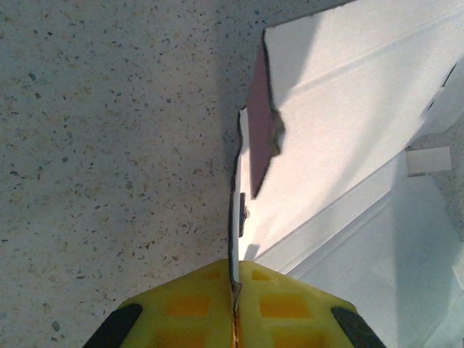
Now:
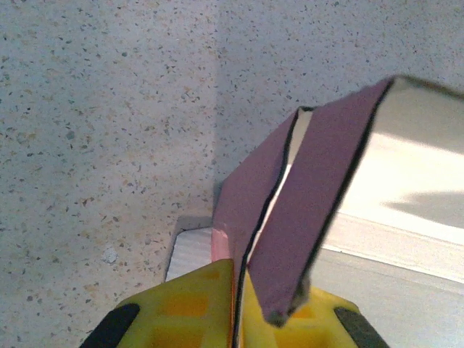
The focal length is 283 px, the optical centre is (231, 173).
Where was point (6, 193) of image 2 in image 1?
[82, 245]
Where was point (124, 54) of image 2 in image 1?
[168, 101]
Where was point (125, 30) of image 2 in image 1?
[167, 76]
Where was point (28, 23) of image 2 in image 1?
[83, 80]
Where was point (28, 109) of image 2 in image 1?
[91, 165]
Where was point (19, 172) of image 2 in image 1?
[90, 224]
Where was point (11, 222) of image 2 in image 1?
[88, 270]
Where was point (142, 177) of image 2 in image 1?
[194, 217]
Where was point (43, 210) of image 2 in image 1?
[114, 257]
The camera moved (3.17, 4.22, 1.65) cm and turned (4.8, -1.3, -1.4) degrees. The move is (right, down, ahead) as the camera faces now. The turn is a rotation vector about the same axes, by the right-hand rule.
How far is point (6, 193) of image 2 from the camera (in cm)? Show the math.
In image 1: (82, 245)
Lens distortion: small
With the camera's turn undone = (82, 245) rotated by (-4.8, 1.3, 1.4) degrees = (85, 266)
Shift in x = 85 - 6 = 79 px
Pixels from centre = 85 - 231 = -146 px
Depth = (focal length * move right - pixels from centre * move ahead) / shift = (283 * 3.17 - (-146) * 1.65) / 79 = (897.11 - (-240.9)) / 79 = 1138.01 / 79 = 14.4 cm
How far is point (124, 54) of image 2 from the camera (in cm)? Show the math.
In image 1: (168, 101)
Lens distortion: small
With the camera's turn undone = (168, 101) rotated by (-4.8, 1.3, 1.4) degrees = (177, 125)
Shift in y = 125 - 54 = 71 px
Pixels from centre = 125 - 173 = -48 px
Depth = (focal length * move down - pixels from centre * move ahead) / shift = (283 * 4.22 - (-48) * 1.65) / 71 = (1194.26 - (-79.2)) / 71 = 1273.46 / 71 = 17.9 cm
